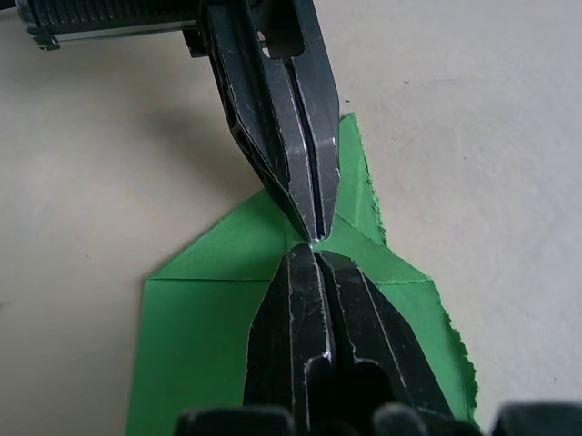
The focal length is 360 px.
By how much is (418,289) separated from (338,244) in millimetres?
27

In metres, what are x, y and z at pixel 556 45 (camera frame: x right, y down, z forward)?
(0.120, -0.077, 0.158)

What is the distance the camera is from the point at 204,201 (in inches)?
4.60

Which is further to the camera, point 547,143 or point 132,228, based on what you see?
point 547,143

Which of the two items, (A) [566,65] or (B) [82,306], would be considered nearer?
(B) [82,306]

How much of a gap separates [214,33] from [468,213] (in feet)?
0.320

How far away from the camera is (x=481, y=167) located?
5.17 inches

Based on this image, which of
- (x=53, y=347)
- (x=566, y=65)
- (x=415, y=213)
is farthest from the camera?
(x=566, y=65)

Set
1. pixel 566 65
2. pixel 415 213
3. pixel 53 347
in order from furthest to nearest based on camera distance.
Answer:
pixel 566 65 → pixel 415 213 → pixel 53 347

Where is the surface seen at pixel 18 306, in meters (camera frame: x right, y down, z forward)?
(-0.075, 0.025, 0.097)

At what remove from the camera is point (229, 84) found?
0.309ft

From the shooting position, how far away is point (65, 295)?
9.9 cm

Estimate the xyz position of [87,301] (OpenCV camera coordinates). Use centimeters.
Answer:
(-5.7, 2.4, 9.9)

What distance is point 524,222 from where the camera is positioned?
0.120m

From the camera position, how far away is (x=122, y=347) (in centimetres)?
9.4

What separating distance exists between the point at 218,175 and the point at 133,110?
0.043m

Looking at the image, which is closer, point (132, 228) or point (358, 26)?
point (132, 228)

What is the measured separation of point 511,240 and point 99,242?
13.1 centimetres

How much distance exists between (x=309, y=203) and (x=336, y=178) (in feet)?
0.034

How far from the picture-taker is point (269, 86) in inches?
3.69

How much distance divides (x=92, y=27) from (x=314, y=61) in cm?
6.2

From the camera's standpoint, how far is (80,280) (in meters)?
0.102

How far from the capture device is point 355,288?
72mm
